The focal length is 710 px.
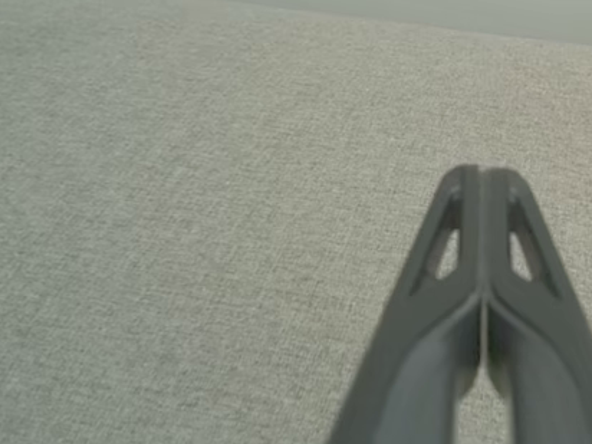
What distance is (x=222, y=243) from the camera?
306mm

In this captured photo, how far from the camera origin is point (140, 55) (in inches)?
17.00

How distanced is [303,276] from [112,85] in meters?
0.182

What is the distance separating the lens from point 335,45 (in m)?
0.436

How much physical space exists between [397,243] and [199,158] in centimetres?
10.9

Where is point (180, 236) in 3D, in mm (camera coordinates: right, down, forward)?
(-46, 5, 312)

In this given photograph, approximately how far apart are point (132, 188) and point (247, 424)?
131 mm

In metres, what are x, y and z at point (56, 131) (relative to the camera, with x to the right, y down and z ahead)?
(-0.115, -0.046, 0.376)

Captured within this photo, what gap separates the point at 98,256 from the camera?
12.18 inches

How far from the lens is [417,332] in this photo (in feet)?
0.252

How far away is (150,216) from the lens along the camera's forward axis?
12.68 inches

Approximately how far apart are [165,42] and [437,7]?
1.075 feet

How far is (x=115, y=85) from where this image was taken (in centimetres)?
40.5

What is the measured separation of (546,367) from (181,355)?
8.34 inches

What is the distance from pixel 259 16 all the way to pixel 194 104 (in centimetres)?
12.8

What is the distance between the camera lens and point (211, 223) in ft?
1.035

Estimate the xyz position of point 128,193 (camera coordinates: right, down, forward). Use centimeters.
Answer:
(-7.2, -1.4, 33.5)

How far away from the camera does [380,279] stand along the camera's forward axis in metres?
0.282
